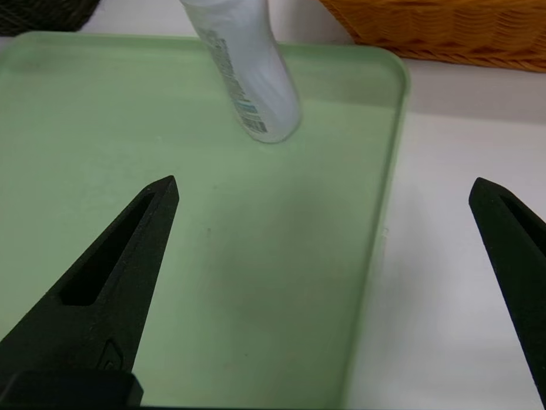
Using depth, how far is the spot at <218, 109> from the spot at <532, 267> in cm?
They're about 25cm apart.
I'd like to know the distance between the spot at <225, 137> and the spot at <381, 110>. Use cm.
Roughly 11cm.
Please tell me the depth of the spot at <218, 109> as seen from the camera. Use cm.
Its depth is about 29cm.
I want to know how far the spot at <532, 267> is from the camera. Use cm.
The depth is 8cm.
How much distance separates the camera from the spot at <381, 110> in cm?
I'd say 26cm.
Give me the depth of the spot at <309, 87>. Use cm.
Close to 28cm.
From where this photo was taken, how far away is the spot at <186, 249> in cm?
The camera is 25cm from the spot at <186, 249>.
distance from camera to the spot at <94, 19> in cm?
About 38cm from the camera.
